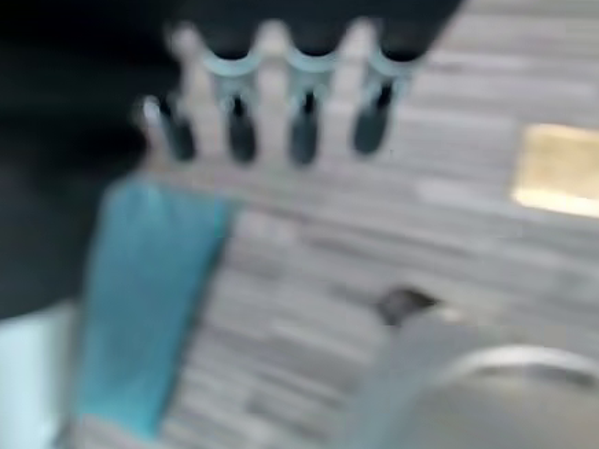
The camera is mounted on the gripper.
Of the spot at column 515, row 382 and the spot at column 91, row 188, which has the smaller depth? The spot at column 91, row 188 is closer.
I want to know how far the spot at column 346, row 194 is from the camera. 71.5 cm, roughly.
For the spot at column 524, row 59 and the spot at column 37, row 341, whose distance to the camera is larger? It's the spot at column 524, row 59.
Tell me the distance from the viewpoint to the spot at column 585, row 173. It's about 60.8 cm away.
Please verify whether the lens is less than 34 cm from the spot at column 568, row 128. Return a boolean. False
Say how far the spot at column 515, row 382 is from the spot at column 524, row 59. Approximately 63.7 cm.
